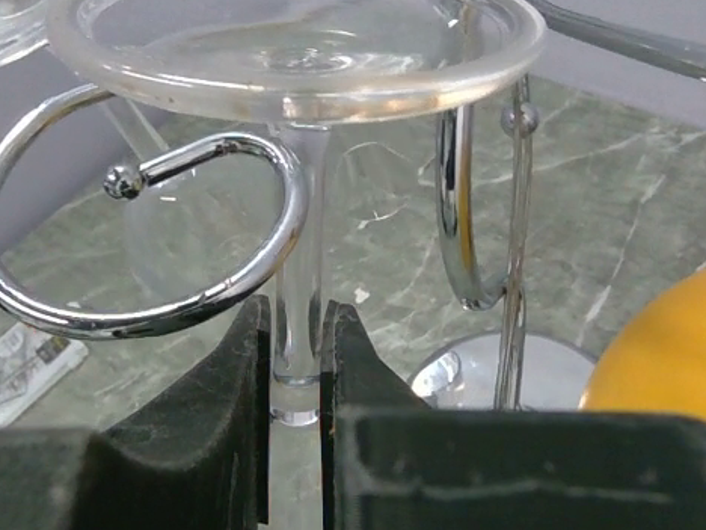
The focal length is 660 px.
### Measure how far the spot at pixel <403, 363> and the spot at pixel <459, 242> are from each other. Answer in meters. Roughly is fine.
Just about 0.27 meters.

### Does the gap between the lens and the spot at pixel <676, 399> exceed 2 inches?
Yep.

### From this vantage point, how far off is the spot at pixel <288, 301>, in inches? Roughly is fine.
5 inches, roughly.

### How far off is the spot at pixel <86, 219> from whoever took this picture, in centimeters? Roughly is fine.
Looks like 61 centimeters.

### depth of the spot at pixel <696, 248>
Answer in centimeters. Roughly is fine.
The spot at pixel <696, 248> sits about 45 centimeters away.

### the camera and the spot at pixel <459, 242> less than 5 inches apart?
Nope.

